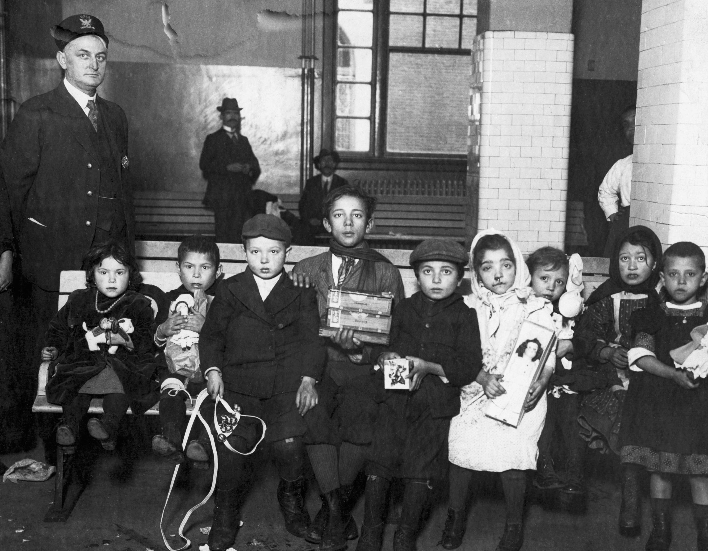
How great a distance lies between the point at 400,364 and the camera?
3270 millimetres

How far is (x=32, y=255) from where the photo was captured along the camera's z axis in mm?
4168

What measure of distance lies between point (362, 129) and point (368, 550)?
854 cm

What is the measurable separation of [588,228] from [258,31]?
205 inches

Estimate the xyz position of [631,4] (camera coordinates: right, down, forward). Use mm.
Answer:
(3553, -3470, 10203)

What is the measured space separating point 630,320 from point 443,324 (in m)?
0.91

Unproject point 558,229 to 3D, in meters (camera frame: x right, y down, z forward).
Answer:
(1.68, -0.37, 6.53)

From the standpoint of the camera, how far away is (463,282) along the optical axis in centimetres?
455

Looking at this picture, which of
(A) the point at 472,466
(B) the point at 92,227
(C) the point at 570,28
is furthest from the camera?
(C) the point at 570,28

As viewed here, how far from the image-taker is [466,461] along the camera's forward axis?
3377 millimetres

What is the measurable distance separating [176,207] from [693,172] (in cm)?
752

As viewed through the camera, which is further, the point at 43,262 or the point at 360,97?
the point at 360,97

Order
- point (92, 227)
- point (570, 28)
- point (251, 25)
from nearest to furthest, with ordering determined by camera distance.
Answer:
point (92, 227)
point (570, 28)
point (251, 25)

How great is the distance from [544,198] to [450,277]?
10.7 ft

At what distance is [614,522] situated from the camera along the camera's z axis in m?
3.73

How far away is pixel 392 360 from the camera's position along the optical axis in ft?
10.8

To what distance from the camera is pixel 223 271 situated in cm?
451

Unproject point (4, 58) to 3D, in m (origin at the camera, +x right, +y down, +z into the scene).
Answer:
(-4.54, -2.82, 10.33)

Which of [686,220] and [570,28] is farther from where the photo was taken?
[570,28]

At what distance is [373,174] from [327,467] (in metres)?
7.98

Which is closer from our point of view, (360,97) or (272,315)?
(272,315)

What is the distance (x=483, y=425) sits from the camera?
3393mm

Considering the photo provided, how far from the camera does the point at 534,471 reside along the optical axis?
3.85m
